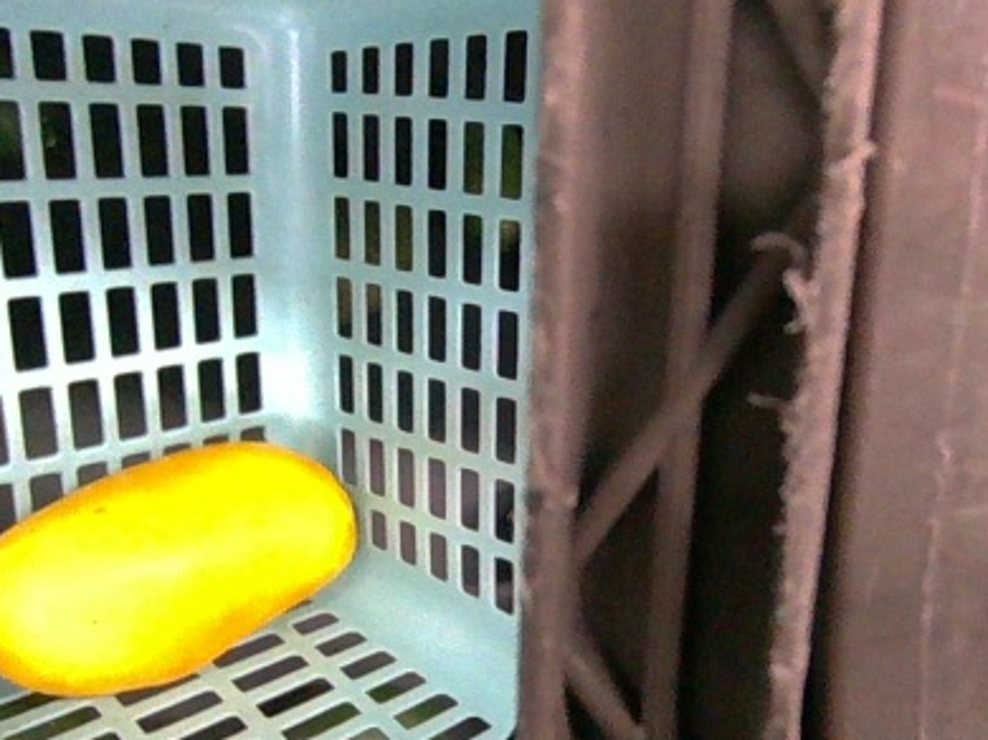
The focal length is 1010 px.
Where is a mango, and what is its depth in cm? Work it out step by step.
Position in the image: (112, 594)
Opposite edges: (112, 473), (206, 662)
Size in pixels = sqrt((206 - 112)**2 + (662 - 473)**2) = 211 px
Real size ~ 6.1 cm
Distance = focal length * real size / size in pixels = 1010 * 6.1 / 211 = 29.2 cm
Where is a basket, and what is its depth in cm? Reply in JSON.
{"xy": [186, 49], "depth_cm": 30.2}
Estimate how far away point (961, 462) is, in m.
0.073
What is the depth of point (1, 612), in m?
0.263
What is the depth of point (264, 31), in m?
0.309
